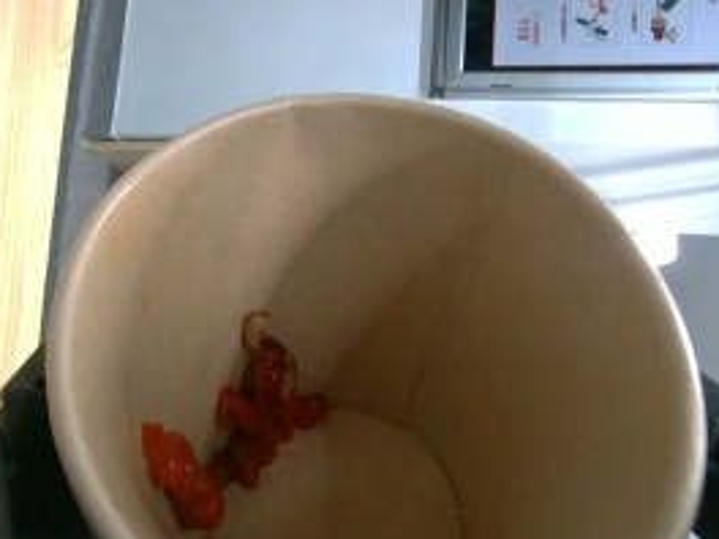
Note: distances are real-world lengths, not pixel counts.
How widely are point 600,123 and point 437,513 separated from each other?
144.2 cm

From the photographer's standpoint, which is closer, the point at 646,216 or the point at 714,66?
the point at 714,66

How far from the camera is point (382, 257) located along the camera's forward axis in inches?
4.88

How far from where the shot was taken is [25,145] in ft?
1.283

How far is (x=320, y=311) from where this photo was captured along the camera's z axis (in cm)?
13.6

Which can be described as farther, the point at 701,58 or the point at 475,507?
the point at 701,58

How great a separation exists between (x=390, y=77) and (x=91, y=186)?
84.8cm

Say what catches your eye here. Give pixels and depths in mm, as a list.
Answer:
- poster (630, 9): 1446 mm

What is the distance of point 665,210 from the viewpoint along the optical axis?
194.8cm

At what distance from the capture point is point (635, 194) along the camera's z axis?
1.804m

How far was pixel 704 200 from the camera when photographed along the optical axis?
1.795m

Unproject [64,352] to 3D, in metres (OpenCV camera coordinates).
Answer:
(-0.034, 0.010, 0.065)

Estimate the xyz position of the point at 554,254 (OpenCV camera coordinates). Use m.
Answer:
(0.029, -0.002, 0.095)

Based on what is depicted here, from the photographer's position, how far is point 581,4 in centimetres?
145.4

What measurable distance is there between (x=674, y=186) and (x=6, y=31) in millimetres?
1715

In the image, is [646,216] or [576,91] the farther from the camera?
[646,216]

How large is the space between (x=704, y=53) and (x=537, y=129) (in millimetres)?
384

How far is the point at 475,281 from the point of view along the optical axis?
11.3cm
